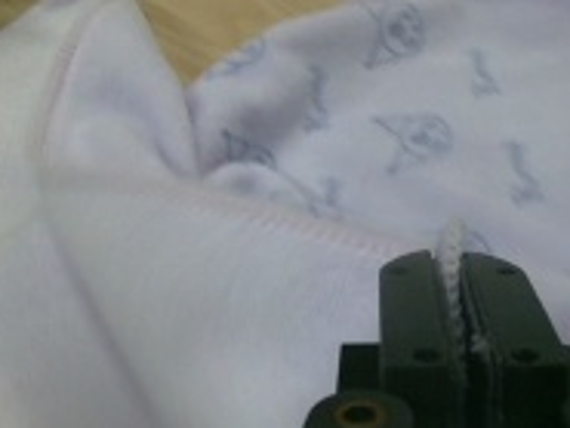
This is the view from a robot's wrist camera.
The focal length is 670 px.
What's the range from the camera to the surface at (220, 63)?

Approx. 26.7 cm.

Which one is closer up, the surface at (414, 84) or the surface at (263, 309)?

The surface at (263, 309).

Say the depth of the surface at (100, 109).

Approx. 26.0 cm.

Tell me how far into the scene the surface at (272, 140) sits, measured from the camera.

Approx. 24.0 cm.

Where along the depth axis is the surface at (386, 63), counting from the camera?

Approx. 24.9 cm.

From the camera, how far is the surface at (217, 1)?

Approx. 31.9 cm.

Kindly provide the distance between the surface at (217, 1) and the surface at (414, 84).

Approx. 12.1 cm.

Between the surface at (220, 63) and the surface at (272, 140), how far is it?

Approx. 4.6 cm.

